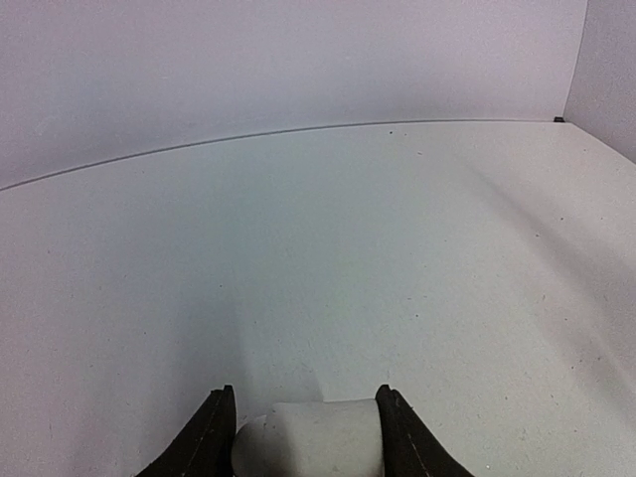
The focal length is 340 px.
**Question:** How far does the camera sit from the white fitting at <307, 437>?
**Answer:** Roughly 2.9 in.

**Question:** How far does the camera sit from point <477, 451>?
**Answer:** Roughly 5.1 in.

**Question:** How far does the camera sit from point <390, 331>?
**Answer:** Roughly 7.6 in.

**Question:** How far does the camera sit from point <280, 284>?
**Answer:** Roughly 8.8 in.

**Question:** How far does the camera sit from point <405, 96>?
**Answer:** Roughly 19.4 in.

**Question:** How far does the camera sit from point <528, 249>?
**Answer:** Roughly 9.7 in.

